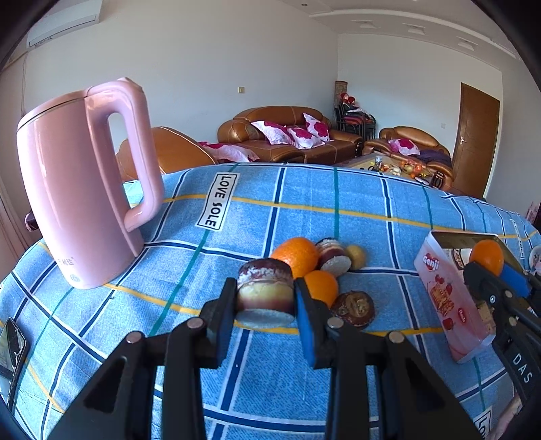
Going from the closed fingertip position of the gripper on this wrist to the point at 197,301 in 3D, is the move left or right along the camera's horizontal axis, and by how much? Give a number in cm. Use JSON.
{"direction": "left", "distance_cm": 6.1}

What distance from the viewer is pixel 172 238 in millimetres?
242

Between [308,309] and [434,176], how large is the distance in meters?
3.244

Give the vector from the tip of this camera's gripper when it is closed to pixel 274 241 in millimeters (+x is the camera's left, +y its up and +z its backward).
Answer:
(-12, 23, -108)

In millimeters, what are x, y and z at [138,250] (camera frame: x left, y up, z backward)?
(162, -25, -230)

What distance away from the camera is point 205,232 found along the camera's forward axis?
0.249 meters

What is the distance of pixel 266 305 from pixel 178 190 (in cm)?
25.7

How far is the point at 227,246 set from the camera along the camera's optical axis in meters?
0.236

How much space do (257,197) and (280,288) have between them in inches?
7.31

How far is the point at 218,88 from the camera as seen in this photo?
1942mm

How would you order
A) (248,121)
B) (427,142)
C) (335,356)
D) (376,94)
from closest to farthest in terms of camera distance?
(335,356) < (248,121) < (427,142) < (376,94)

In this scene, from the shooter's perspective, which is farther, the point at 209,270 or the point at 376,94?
the point at 376,94

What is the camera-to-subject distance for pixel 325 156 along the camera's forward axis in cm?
224.1

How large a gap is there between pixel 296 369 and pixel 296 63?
3.656 m

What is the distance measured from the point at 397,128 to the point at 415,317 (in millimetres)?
3898

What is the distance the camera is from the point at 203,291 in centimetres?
18.5

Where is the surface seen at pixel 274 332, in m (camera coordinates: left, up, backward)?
(-0.008, -0.082, -0.153)

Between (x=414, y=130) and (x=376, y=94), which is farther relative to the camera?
(x=376, y=94)

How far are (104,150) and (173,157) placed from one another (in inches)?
30.90

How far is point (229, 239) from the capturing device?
242 millimetres

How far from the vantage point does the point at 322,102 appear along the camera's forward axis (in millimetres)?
3241

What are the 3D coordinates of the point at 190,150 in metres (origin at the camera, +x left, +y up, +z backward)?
(0.359, 0.390, -0.900)

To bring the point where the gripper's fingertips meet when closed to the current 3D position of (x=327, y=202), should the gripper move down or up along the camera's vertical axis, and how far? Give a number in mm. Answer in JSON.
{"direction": "up", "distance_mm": 72}

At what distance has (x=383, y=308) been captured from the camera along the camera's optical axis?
0.163 meters

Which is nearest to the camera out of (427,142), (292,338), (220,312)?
(220,312)

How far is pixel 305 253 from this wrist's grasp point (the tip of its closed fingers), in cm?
6.5

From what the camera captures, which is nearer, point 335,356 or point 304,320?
point 335,356
